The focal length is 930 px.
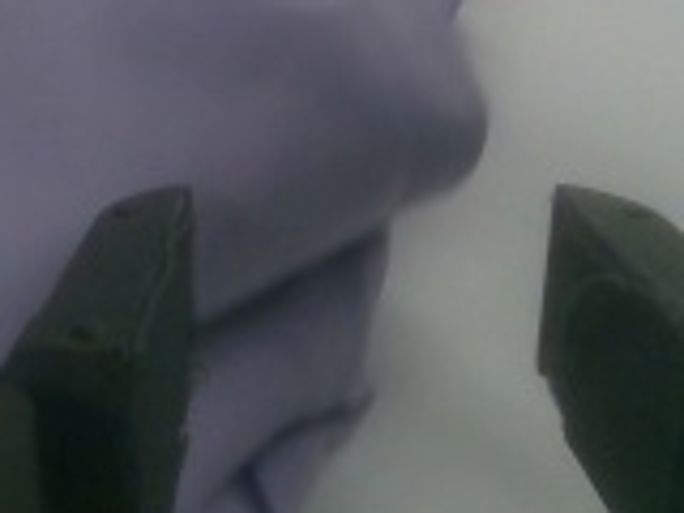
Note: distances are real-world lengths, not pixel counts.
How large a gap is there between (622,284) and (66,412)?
1.91 inches

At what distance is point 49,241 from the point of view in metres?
0.160

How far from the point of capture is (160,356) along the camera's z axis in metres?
0.077

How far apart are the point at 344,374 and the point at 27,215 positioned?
64 mm

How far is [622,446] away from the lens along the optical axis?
0.277 feet

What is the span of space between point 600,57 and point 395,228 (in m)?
0.066

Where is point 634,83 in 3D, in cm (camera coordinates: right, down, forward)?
(6.6, -3.9, 21.2)

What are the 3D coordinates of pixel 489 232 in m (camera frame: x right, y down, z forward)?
(0.030, -0.005, 0.194)

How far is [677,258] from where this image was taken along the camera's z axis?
0.087 meters

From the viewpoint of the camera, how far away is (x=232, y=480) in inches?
6.56

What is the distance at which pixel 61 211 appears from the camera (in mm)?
162

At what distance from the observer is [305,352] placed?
0.556 feet

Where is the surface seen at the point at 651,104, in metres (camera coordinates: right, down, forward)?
(0.069, -0.034, 0.209)

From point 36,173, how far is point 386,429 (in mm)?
79

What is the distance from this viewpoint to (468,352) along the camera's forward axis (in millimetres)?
182

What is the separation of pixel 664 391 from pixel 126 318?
43 millimetres

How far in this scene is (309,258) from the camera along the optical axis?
0.181 meters

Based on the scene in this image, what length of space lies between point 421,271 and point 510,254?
0.062 ft
